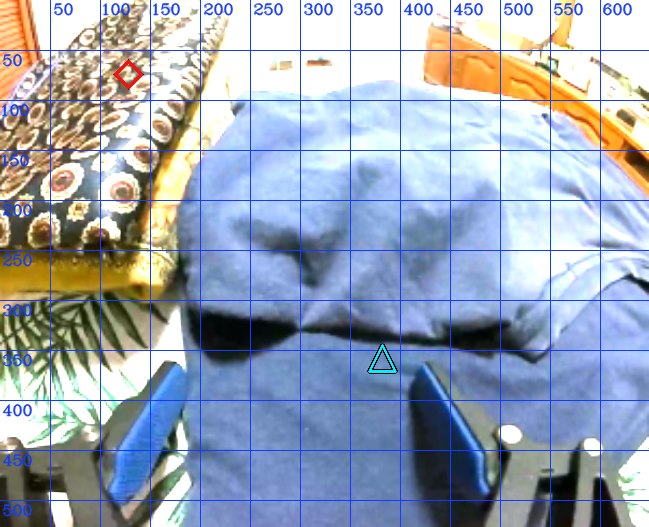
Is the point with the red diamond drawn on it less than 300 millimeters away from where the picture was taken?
yes
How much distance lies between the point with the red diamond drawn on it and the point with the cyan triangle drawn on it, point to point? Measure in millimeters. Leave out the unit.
187
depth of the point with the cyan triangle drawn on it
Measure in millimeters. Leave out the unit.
117
